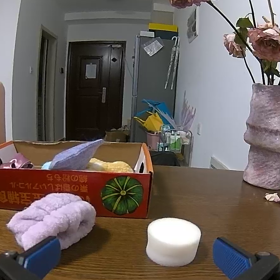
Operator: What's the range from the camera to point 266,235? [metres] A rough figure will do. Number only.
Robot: 0.3
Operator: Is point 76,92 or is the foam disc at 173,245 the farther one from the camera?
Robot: point 76,92
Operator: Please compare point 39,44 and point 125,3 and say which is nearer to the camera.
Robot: point 39,44
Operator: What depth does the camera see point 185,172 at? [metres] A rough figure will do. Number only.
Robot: 0.6
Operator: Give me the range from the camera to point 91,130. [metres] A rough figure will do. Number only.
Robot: 4.8
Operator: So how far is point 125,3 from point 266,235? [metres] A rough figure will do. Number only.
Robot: 4.4
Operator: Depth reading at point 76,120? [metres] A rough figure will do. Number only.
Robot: 4.8
